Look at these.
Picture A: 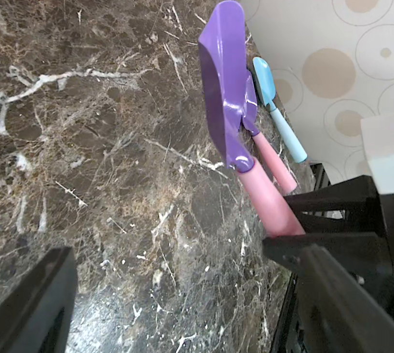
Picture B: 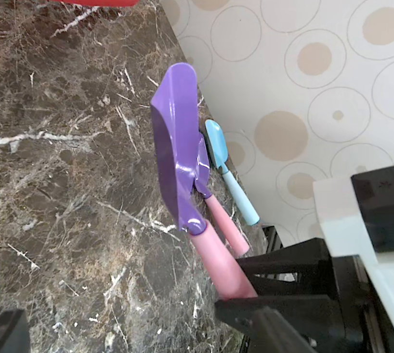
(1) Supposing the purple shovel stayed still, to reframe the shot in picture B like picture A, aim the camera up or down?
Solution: down
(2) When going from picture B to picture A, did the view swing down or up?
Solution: down
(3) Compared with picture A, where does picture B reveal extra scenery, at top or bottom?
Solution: top
